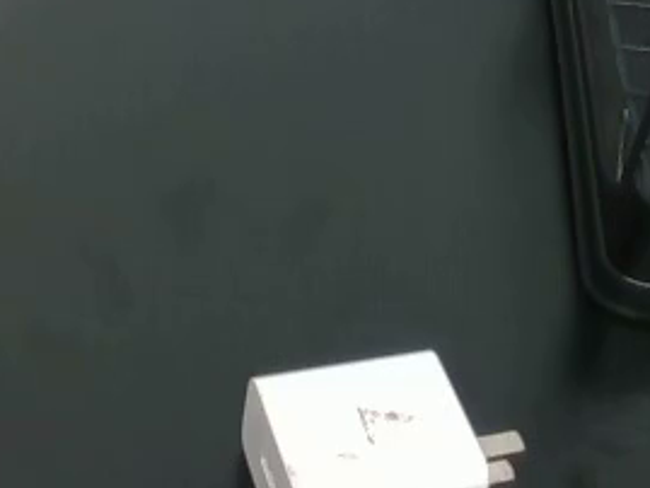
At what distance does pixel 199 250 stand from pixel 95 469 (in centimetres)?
9.3

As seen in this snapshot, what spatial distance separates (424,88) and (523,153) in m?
0.05

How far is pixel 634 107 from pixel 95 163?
0.596 feet

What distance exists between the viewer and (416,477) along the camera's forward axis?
0.37m

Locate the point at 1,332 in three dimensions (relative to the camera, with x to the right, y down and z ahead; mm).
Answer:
(-91, 25, 424)

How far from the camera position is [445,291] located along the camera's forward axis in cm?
46.2

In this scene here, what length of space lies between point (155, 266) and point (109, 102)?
0.282ft

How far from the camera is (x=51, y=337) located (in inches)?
16.74

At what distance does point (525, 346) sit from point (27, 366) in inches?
5.81

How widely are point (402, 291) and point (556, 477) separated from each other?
8.2 centimetres

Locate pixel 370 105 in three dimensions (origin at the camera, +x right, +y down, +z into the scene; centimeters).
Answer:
(1.7, -5.1, 53.4)

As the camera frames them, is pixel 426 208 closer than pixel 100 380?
No

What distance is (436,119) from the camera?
53.3 cm

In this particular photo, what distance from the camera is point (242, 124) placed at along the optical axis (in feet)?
1.69

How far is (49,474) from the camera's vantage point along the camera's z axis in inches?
15.28

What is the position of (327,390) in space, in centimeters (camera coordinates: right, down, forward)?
(0.1, 3.9, 38.6)

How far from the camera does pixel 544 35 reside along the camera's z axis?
587mm

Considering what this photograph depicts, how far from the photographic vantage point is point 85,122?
19.82 inches

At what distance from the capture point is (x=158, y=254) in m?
0.46
